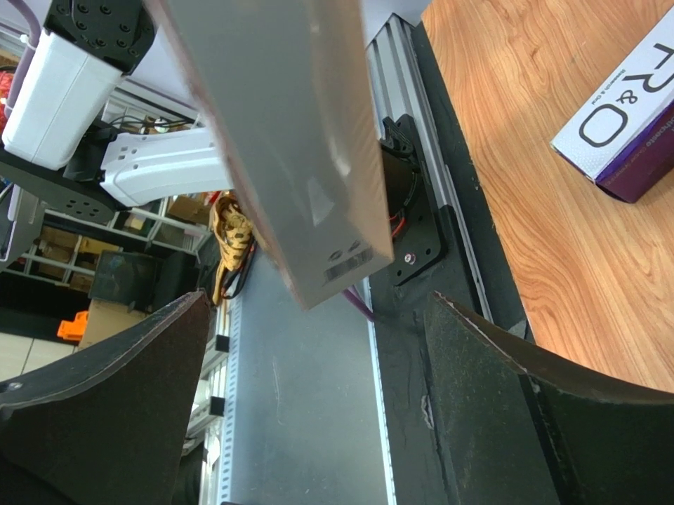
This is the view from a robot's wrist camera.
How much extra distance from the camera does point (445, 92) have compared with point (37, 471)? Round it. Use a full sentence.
In this image, point (445, 92) is behind point (37, 471) by roughly 43 cm.
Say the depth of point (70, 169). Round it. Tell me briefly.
The photo places point (70, 169) at a depth of 42 cm.
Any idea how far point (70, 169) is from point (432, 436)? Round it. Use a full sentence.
Measured point to point, point (70, 169) and point (432, 436) are 41 cm apart.
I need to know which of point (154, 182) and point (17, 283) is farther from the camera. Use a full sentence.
Depth comparison of point (154, 182) and point (17, 283): the farther is point (17, 283).
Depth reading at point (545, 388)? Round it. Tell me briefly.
The range from the camera to point (545, 388) is 7 cm.
